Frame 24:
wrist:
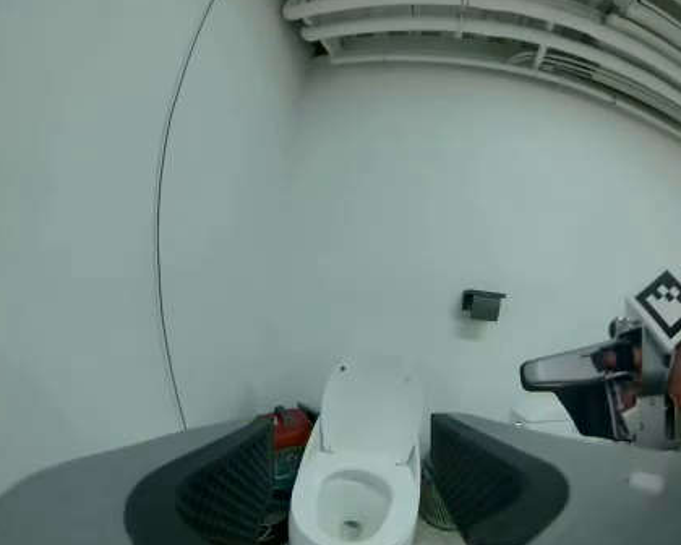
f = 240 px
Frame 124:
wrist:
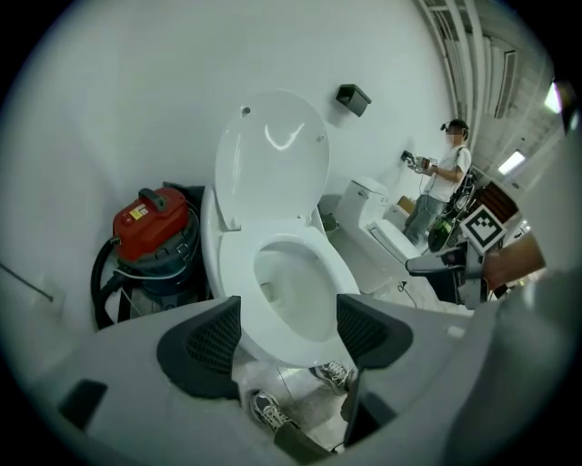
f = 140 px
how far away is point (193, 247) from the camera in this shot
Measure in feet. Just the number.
1.5
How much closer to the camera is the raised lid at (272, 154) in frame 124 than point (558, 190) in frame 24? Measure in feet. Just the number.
2.3
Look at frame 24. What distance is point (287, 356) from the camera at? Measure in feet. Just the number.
4.3
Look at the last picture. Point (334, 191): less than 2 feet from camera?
No.
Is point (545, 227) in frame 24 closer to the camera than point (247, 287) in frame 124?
No.
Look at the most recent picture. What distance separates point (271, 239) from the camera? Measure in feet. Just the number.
1.4
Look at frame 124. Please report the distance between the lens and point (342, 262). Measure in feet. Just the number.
1.5
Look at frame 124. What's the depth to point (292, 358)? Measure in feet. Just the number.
0.6
